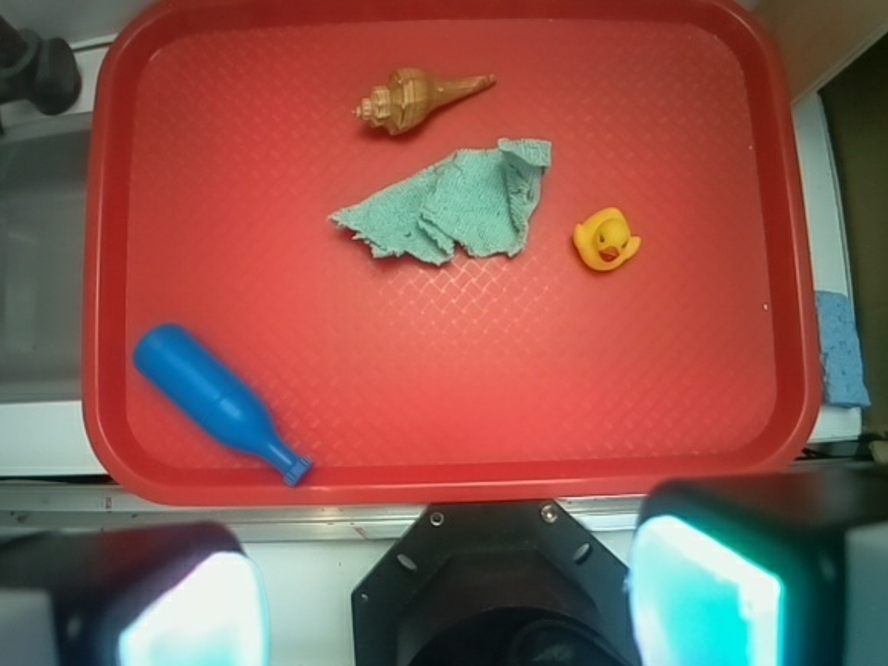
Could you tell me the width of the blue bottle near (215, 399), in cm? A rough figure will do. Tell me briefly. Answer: A gripper closing on the blue bottle near (215, 399) needs an opening of about 3cm.
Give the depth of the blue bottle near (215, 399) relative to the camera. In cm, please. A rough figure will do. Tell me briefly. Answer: From where the picture was taken, the blue bottle near (215, 399) is about 26cm away.
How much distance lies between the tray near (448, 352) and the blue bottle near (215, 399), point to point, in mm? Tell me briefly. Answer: The distance of the tray near (448, 352) from the blue bottle near (215, 399) is about 125mm.
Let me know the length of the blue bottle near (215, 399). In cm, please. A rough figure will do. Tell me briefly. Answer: Judging from the image, the blue bottle near (215, 399) is about 11cm long.
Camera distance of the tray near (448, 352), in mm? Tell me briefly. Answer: Relative to the camera, the tray near (448, 352) sits at a depth of 282mm.
